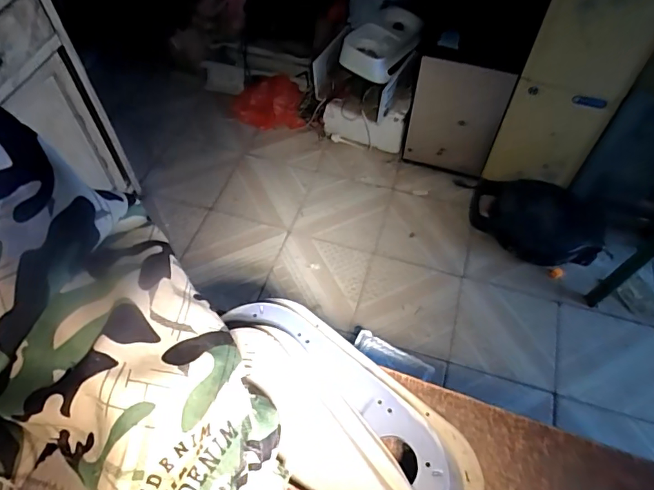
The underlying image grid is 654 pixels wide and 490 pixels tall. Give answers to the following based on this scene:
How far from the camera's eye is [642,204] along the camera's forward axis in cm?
152.0

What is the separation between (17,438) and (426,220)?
1.35m

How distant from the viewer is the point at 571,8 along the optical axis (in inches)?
45.16

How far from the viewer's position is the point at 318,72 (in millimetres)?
1470

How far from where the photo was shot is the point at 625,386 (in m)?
1.30

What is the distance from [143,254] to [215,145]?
5.184 ft

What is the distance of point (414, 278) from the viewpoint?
1435 mm

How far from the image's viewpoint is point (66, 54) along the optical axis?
3.796 feet

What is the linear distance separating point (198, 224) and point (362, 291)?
576 mm

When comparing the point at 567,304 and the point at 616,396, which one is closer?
the point at 616,396

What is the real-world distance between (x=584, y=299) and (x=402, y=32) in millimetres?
977

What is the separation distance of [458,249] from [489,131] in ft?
1.25

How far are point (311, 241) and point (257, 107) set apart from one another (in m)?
0.52

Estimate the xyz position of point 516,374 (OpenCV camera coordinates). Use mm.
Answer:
(512, 349, 1266)

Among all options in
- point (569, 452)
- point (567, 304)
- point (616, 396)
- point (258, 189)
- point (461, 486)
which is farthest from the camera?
point (258, 189)

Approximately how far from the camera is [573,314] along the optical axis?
140.9 centimetres

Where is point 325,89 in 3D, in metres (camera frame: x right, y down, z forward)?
(-0.005, -0.495, 1.498)

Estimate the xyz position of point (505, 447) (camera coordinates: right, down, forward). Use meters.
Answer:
(0.177, 0.201, 0.466)

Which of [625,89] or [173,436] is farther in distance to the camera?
[625,89]

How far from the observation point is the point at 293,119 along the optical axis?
1.65 meters

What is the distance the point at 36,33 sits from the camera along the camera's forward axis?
1040 mm

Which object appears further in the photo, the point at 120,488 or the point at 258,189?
the point at 258,189

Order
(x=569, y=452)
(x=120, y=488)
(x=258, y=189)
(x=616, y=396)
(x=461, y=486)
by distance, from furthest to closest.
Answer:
1. (x=258, y=189)
2. (x=616, y=396)
3. (x=569, y=452)
4. (x=461, y=486)
5. (x=120, y=488)
